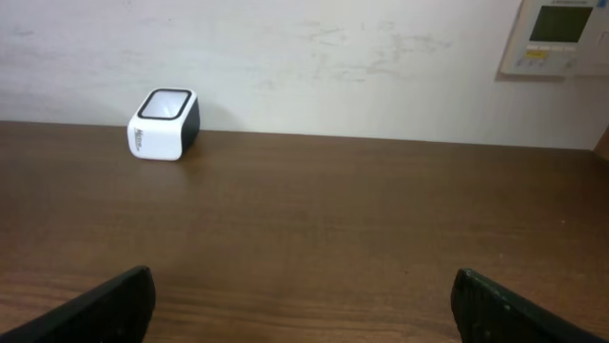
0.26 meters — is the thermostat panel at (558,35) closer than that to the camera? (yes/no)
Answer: No.
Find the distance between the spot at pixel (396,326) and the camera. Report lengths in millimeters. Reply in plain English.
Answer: From the lens, the spot at pixel (396,326) is about 269 millimeters away.
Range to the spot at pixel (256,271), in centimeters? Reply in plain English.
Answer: The spot at pixel (256,271) has a depth from the camera of 31.8 centimeters.
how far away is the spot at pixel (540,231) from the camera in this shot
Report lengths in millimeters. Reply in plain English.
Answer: The spot at pixel (540,231) lies at roughly 393 millimeters from the camera.
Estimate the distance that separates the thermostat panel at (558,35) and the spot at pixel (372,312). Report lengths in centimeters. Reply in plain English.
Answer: The real-world distance between the thermostat panel at (558,35) and the spot at pixel (372,312) is approximately 57.5 centimeters.
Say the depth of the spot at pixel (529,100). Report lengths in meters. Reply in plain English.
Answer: The spot at pixel (529,100) appears at a camera distance of 0.585 meters.
